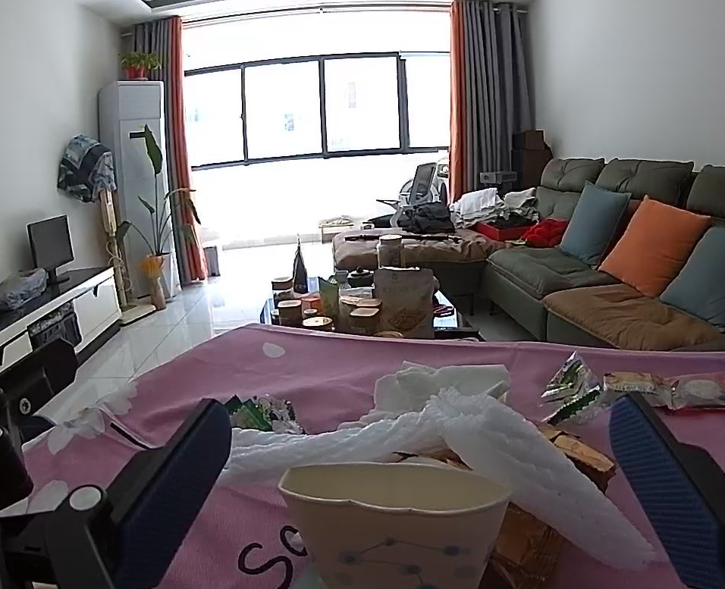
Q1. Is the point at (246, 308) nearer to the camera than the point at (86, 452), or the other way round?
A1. The point at (86, 452)

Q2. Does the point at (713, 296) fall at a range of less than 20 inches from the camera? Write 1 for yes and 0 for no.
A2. 0

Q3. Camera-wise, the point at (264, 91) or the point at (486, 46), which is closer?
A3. The point at (486, 46)

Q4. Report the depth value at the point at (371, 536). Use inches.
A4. About 5.9 inches

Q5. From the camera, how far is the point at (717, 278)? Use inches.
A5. About 45.4 inches

